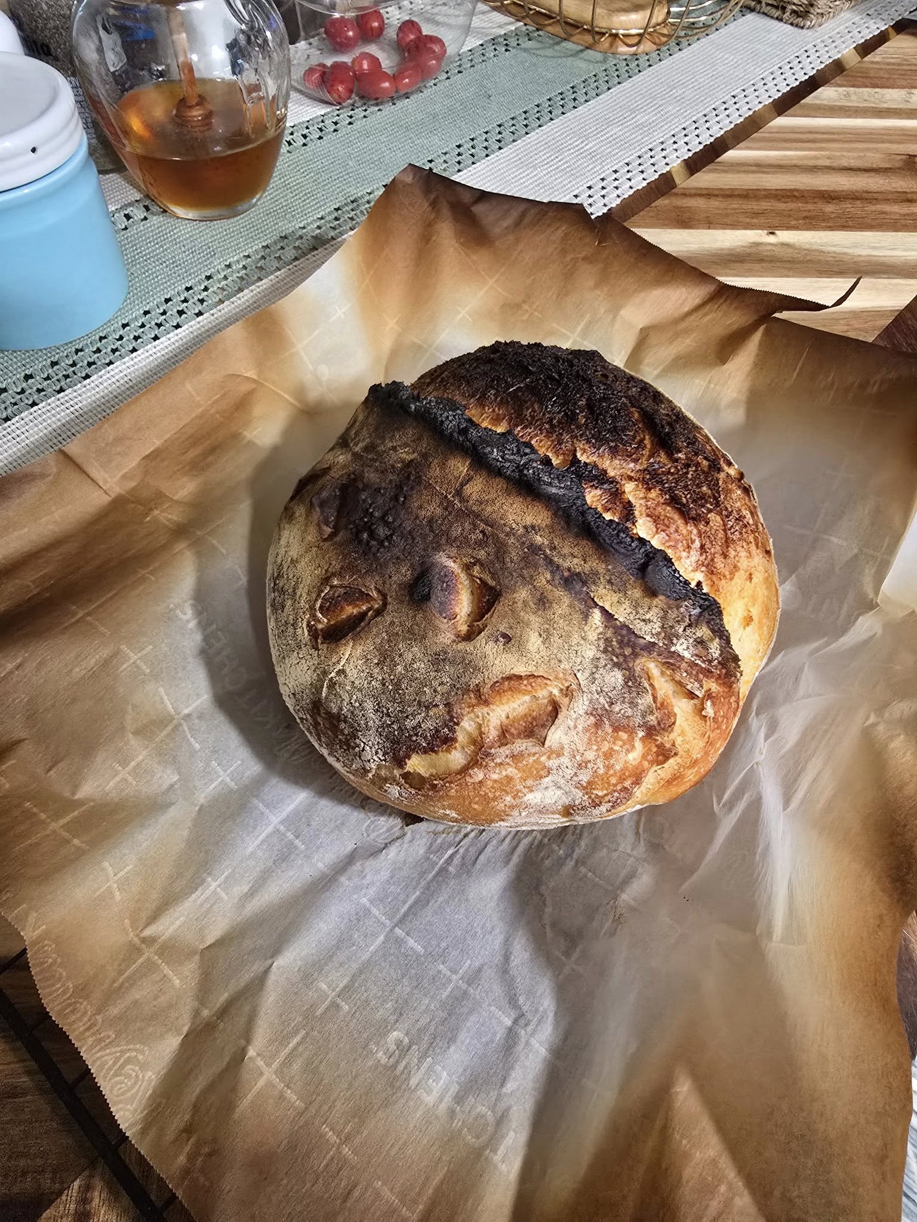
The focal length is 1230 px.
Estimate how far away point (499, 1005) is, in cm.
49.7
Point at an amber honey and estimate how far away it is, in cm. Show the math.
Location: (199, 148)
Endpoints: (108, 127), (274, 164)
Apparent span = sqrt((274 - 108)^2 + (164 - 127)^2) = 170 px
Physical span: about 9.9 cm
Distance = focal length * physical span / apparent span = 1230 * 9.9 / 170 = 71.6 cm
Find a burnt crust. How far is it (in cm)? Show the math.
Location: (521, 593)
Endpoints: (268, 619), (771, 567)
Apparent span = sqrt((771 - 268)^2 + (619 - 567)^2) = 506 px
Physical span: about 20.2 cm
Distance = focal length * physical span / apparent span = 1230 * 20.2 / 506 = 49.1 cm
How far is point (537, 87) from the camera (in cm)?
86.1
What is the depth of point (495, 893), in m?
0.53
